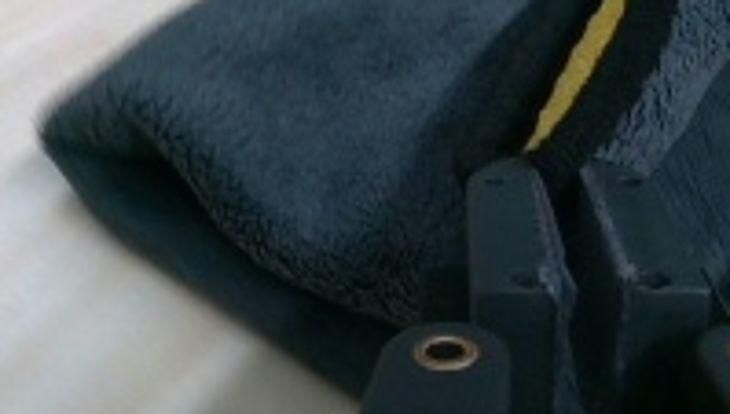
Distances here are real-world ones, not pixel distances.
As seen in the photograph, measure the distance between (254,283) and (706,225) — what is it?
0.109 metres

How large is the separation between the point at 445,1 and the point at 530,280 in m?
0.131

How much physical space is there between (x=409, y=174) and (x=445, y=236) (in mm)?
17

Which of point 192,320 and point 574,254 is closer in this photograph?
point 574,254

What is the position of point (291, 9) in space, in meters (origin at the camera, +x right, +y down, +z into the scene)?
(-0.017, -0.047, 0.192)

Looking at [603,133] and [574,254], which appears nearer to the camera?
[574,254]

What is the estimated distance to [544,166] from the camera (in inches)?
4.92

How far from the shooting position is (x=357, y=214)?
166 mm

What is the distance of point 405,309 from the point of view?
15.3 cm

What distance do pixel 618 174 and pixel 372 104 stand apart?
0.082 m

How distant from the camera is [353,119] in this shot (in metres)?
0.178

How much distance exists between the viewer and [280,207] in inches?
6.48

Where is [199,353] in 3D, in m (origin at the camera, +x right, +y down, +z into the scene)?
(-0.031, 0.028, 0.163)

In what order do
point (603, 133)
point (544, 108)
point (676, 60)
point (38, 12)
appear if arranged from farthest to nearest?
point (38, 12), point (544, 108), point (676, 60), point (603, 133)

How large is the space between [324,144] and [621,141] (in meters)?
0.068

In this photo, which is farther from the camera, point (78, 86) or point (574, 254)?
point (78, 86)

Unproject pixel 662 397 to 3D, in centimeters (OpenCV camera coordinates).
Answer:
(3.0, 1.9, 7.7)

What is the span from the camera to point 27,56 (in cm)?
19.0

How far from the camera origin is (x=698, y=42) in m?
0.156

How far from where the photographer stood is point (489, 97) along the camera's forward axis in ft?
0.590

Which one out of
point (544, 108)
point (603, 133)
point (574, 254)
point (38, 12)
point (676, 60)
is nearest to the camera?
point (574, 254)

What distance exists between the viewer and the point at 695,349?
0.071 meters

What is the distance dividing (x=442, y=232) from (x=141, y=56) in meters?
0.075
